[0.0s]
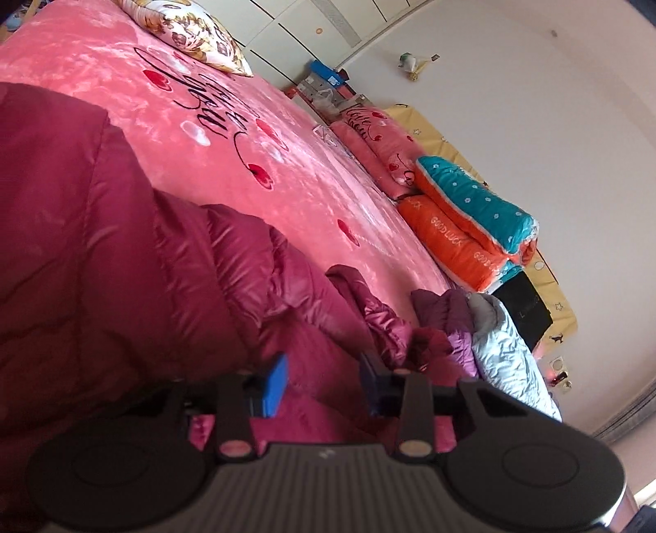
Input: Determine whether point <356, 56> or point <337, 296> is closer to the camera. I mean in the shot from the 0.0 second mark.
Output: Point <337, 296>.
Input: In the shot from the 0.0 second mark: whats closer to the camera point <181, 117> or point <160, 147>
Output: Point <160, 147>.
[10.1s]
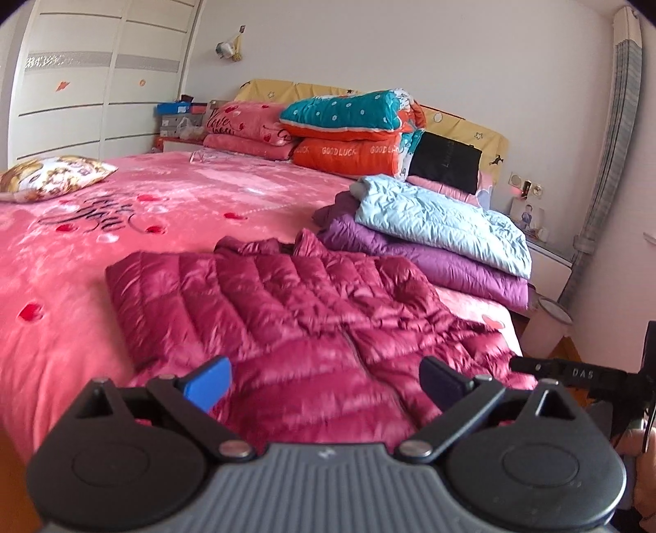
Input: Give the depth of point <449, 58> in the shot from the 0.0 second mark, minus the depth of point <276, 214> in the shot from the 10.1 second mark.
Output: 994 millimeters.
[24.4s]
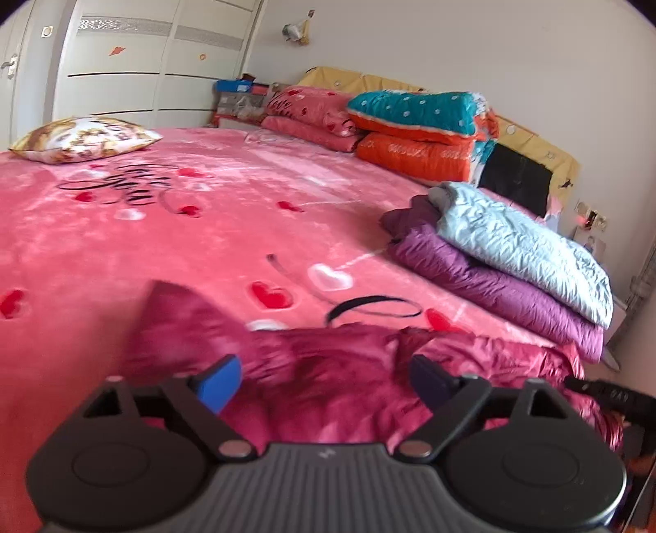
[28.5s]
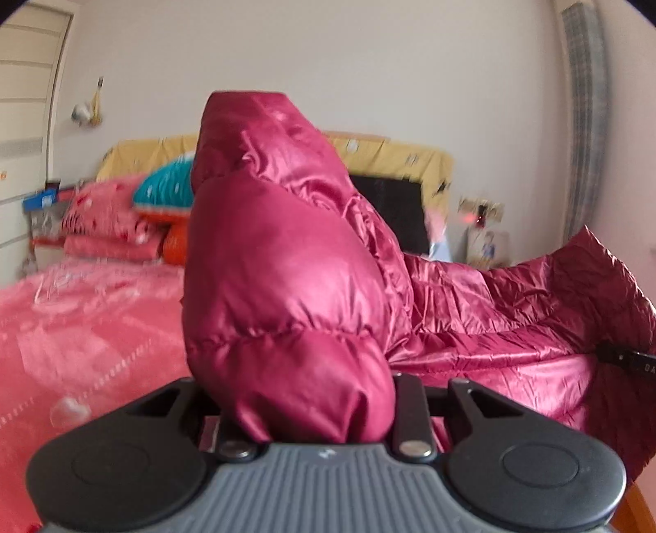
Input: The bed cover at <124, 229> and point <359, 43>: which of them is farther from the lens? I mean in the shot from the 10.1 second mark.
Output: Point <359, 43>.
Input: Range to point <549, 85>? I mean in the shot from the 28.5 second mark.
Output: 1044 millimeters.
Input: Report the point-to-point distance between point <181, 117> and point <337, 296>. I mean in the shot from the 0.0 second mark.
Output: 264 millimeters.
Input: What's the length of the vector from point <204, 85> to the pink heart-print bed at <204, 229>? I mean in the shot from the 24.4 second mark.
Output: 2406 millimeters.
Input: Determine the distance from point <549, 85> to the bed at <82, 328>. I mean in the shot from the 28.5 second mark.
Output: 2201 millimeters.
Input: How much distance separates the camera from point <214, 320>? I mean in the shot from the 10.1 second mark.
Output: 275 millimeters.
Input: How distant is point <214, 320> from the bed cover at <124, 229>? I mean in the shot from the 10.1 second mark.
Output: 370 millimeters.
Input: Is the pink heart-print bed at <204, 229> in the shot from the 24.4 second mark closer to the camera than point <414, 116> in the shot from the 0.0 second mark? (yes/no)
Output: Yes.
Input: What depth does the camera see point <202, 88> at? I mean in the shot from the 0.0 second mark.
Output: 383 millimeters.
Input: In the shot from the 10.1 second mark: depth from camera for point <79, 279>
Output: 320 millimeters.
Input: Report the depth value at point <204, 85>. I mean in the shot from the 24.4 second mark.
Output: 1990 millimeters.
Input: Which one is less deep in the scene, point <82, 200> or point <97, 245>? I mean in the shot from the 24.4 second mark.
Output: Point <97, 245>.
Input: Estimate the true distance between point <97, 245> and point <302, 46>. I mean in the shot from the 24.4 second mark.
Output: 2381 millimeters.
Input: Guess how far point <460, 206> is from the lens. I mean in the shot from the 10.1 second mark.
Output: 640 millimeters.
